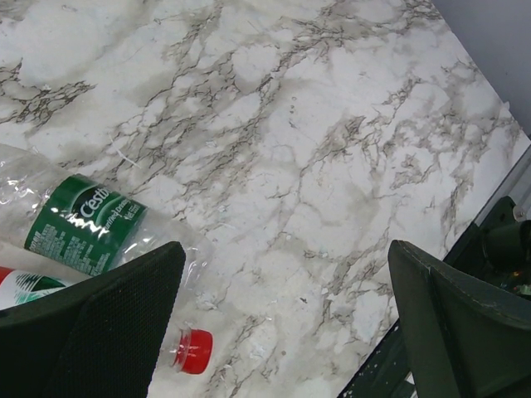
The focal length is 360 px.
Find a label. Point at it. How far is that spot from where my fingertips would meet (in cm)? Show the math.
Where the fingertips would meet: pixel (284, 248), depth ~ 14.9 cm
Label: pixel (88, 220), depth ~ 24.5 cm
Forward = object depth - fingertip depth = 24.5 - 14.9 = 9.6 cm
Right of the fingertips ~ -13.9 cm
Down from the fingertips ~ -0.7 cm
Total distance = sqrt(forward**2 + right**2 + down**2) = sqrt(9.6**2 + (-13.9)**2 + (-0.7)**2) = 16.9 cm
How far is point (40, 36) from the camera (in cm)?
32.1
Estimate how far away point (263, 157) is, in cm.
38.9
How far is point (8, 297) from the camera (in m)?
0.216
